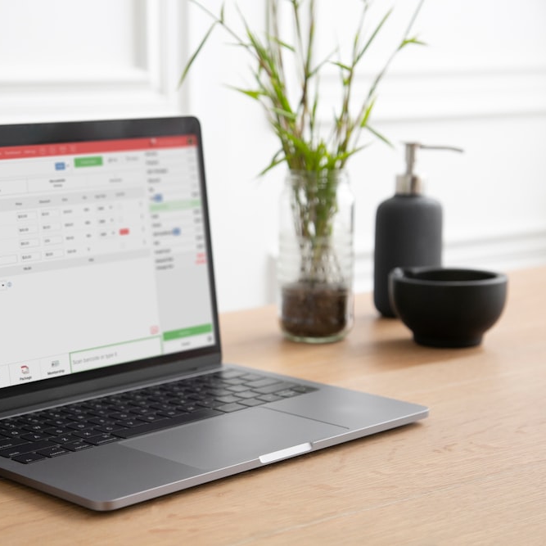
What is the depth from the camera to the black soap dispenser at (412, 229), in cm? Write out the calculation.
Edges: (427, 144), (393, 317)
Physical size across the view ~ 25.4 cm
Size in pixels = sqrt((427 - 393)**2 + (317 - 144)**2) = 176 px
Focal length ~ 920 px
Distance from the camera = focal length * physical size / size in pixels = 920 * 25.4 / 176 = 132.8 cm
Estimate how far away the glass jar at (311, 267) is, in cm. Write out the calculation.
Edges: (316, 172), (316, 342)
Physical size across the view ~ 22.5 cm
Size in pixels = 342 - 172 = 170 px
Distance from the camera = focal length * physical size / size in pixels = 920 * 22.5 / 170 = 121.8 cm
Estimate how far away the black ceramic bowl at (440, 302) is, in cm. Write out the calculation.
Edges: (390, 299), (507, 299)
Physical size across the view ~ 14.9 cm
Size in pixels = 507 - 390 = 117 px
Distance from the camera = focal length * physical size / size in pixels = 920 * 14.9 / 117 = 117.2 cm
